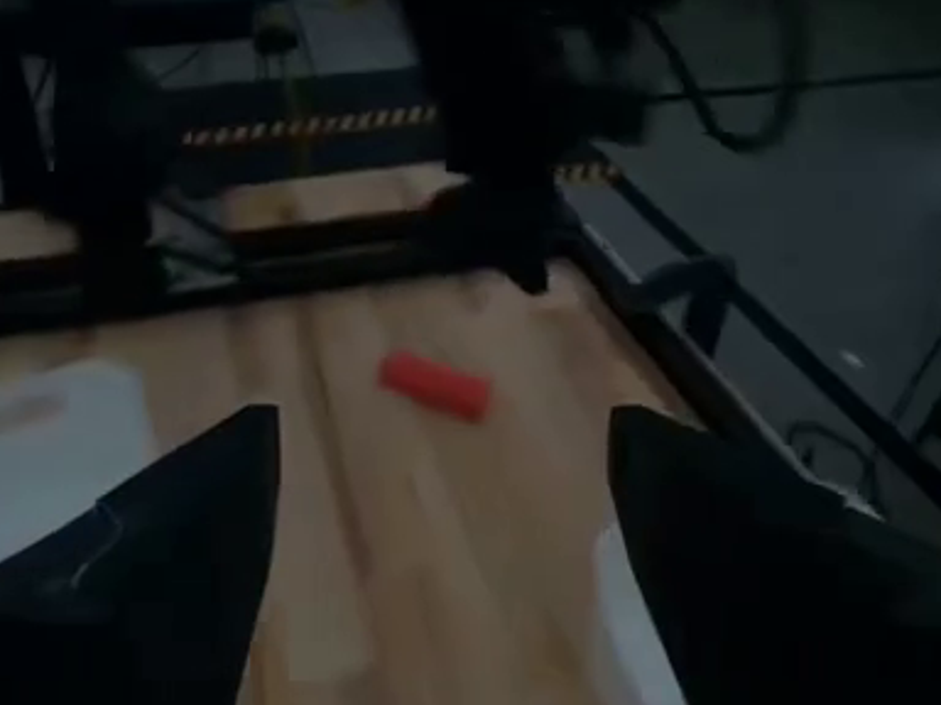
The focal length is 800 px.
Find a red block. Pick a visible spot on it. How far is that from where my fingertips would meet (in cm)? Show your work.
Where the fingertips would meet: at (451, 437), depth ≈ 10.9 cm
Red block: at (452, 392), depth ≈ 53.1 cm
Ahead = object depth − fingertip depth = 53.1 − 10.9 = 42.2 cm
Right of the fingertips ≈ 4.1 cm
Down from the fingertips ≈ 4.2 cm
Total distance = √(ahead² + right² + down²) = √(42.2² + 4.1² + 4.2²) = 42.6 cm
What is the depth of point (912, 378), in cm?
190.2
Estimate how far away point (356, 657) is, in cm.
39.3
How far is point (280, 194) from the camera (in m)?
0.734
